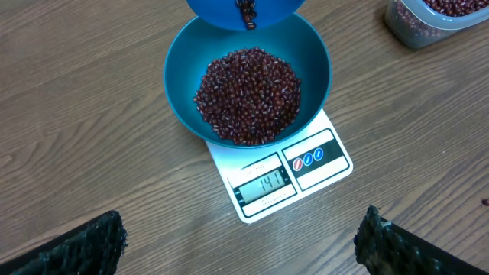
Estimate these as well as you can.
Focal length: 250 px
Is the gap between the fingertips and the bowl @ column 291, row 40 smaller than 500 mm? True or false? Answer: true
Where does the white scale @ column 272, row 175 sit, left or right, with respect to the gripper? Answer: right
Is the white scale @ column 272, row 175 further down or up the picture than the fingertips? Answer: up
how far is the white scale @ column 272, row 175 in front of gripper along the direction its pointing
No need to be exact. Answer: approximately 18 cm
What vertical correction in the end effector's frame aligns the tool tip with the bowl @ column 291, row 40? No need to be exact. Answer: 5 cm up
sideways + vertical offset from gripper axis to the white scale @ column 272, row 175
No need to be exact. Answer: 3 cm right, 10 cm down
